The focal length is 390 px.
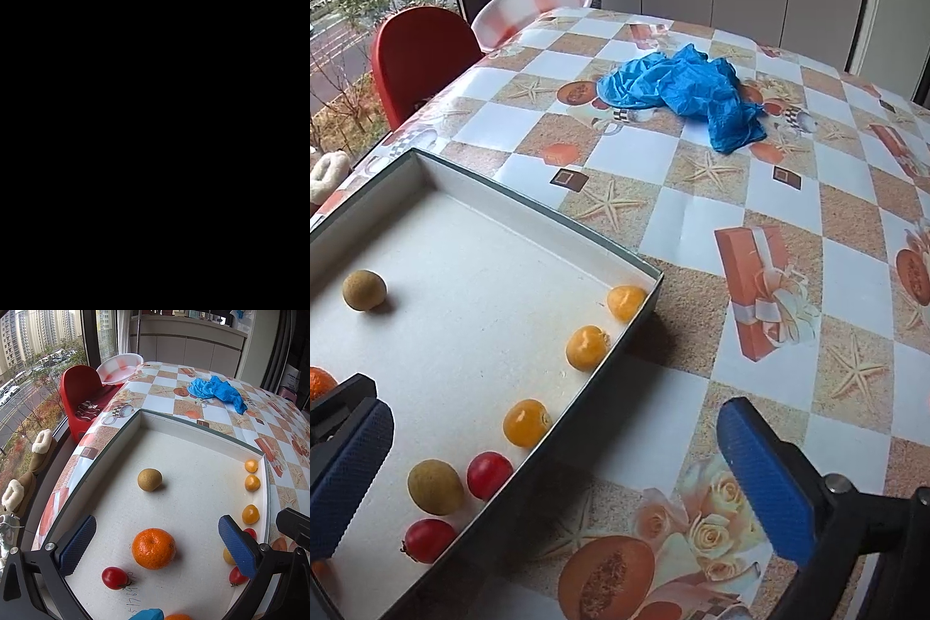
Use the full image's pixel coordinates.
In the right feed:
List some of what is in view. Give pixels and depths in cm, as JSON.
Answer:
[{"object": "shallow white tray", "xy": [538, 214], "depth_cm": 21.6}, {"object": "brown longan", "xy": [363, 290], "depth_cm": 19.0}, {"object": "blue crumpled glove", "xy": [682, 90], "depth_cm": 30.1}]

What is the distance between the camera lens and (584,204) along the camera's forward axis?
260mm

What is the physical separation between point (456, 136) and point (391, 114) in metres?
0.611

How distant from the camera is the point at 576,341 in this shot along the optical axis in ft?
0.621

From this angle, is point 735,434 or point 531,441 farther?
point 531,441

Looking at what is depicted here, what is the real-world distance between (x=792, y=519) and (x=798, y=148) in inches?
12.97

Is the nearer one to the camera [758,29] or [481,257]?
[481,257]

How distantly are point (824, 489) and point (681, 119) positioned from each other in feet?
1.064

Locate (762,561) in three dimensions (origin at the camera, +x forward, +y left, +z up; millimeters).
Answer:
(155, -77, -124)

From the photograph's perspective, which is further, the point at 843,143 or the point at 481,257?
the point at 843,143

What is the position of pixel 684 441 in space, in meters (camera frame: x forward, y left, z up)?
(0.185, -0.034, -0.065)

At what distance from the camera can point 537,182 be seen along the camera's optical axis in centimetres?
27.0

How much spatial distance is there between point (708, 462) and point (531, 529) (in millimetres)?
91

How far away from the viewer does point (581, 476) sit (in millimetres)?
174

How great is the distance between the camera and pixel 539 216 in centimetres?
21.9

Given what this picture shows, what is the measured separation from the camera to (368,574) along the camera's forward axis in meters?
0.130

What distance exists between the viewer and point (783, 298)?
0.749 feet

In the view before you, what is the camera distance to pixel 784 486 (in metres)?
0.078
